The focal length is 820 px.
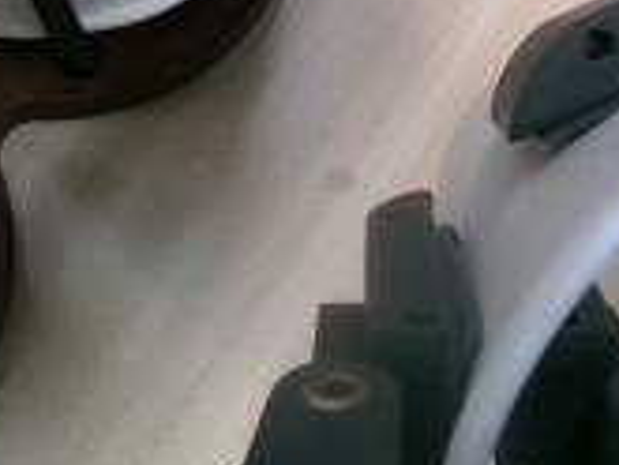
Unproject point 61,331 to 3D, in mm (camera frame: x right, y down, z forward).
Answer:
(-49, 20, 167)

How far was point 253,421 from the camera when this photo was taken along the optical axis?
0.168 metres

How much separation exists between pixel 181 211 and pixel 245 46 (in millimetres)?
40

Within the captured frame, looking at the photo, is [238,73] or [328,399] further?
[238,73]

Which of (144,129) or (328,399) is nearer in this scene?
(328,399)

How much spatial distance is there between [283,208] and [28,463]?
71 mm

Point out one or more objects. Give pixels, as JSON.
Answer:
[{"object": "dark wire holder", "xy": [148, 43]}]

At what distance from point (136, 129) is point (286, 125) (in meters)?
0.032

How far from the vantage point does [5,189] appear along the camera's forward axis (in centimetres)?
16.7

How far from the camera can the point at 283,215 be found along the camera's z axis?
17.7 centimetres

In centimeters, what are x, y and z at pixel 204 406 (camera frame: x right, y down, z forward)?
(-2.1, 3.5, 16.7)

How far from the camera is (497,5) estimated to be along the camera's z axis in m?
0.193

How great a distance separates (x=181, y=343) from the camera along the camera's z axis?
169 mm

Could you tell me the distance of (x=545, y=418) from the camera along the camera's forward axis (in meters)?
0.072

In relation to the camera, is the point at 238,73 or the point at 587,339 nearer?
the point at 587,339

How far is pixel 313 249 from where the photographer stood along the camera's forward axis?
0.176 meters

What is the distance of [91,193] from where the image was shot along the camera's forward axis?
0.570 ft

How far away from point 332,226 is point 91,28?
0.063 m
